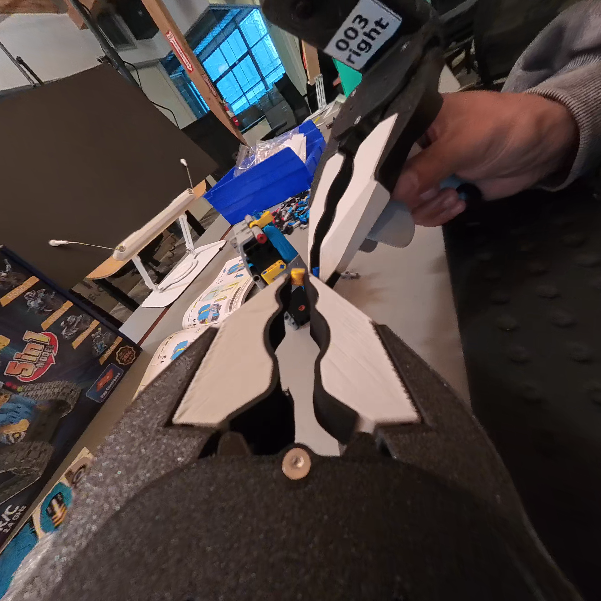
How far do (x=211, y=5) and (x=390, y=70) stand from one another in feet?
20.777

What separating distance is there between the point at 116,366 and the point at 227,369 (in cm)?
42.9

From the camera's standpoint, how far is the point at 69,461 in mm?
321

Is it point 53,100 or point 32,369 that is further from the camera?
point 53,100

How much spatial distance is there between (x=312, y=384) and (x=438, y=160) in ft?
0.605

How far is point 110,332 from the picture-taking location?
0.400m

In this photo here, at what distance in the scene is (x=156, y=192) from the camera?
1.680 feet

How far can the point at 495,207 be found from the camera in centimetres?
22.3

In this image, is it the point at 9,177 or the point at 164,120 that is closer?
the point at 9,177

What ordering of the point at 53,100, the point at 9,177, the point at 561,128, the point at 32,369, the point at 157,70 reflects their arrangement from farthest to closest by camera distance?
1. the point at 157,70
2. the point at 53,100
3. the point at 9,177
4. the point at 32,369
5. the point at 561,128

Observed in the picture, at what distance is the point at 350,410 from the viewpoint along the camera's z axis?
0.066m

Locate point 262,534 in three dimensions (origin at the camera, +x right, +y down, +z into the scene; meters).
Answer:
(-0.006, 0.039, 0.042)

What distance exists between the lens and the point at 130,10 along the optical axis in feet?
13.228

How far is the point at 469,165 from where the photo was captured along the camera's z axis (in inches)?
6.48

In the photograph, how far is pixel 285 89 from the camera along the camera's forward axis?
3046mm

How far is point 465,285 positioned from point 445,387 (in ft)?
0.486

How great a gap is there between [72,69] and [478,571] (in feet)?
18.534

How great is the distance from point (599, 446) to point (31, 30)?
5793mm

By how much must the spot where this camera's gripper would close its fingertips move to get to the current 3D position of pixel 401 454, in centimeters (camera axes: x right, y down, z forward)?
(2.3, 4.9, -9.6)

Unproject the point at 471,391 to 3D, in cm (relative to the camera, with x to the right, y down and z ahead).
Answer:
(10.1, 5.4, 14.9)

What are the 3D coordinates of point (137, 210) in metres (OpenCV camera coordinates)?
(-0.312, -0.172, 0.482)

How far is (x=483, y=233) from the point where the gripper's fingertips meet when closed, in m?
0.169

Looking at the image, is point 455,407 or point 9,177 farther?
point 9,177

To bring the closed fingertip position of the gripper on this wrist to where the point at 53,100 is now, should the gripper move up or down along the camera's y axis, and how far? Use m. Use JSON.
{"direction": "up", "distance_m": 0.349}

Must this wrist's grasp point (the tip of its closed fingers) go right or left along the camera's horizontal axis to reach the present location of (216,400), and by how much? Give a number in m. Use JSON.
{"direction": "left", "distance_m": 0.023}

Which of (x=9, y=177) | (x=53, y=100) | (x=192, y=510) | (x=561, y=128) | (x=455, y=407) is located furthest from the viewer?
(x=53, y=100)

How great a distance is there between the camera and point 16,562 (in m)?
0.247
